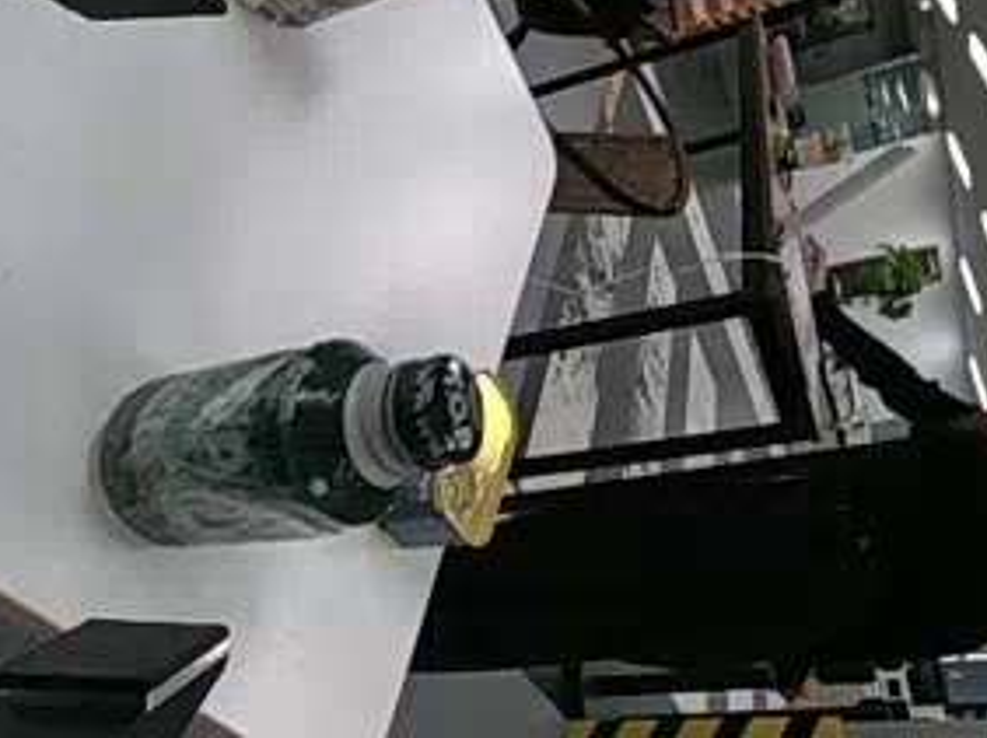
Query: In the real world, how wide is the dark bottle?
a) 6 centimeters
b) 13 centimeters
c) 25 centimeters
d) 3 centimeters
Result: a
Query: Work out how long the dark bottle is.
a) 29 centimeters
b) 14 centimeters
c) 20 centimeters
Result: b
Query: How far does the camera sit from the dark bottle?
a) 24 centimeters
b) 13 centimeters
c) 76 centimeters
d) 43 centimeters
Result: a
